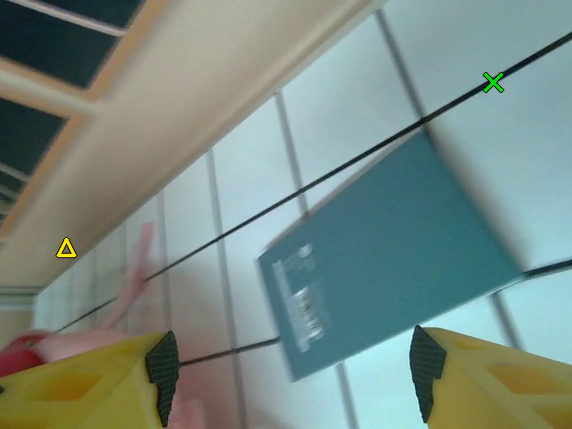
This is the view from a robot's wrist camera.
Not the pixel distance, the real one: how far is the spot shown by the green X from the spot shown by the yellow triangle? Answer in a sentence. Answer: The distance from the spot shown by the green X to the spot shown by the yellow triangle is 615 mm.
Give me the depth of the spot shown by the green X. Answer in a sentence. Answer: In camera coordinates, the spot shown by the green X has a depth of 188 mm.
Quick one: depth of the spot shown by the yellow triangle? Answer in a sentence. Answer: The spot shown by the yellow triangle sits 568 mm from the camera.
